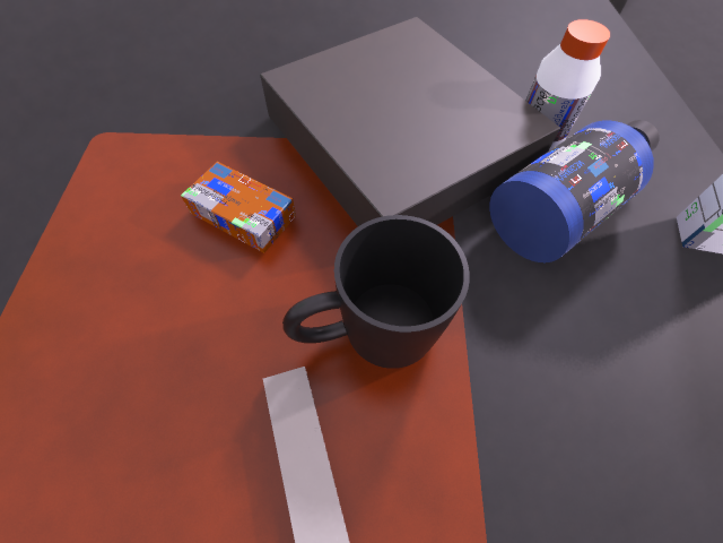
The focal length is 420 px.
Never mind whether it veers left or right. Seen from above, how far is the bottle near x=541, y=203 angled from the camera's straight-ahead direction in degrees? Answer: 50
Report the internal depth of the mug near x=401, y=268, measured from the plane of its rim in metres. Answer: 0.070
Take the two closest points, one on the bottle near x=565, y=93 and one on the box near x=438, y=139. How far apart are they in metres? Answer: 0.006
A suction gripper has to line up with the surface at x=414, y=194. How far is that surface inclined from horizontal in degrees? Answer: 0
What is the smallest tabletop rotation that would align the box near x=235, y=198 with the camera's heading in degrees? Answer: 61
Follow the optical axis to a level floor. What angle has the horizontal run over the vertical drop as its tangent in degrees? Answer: 31
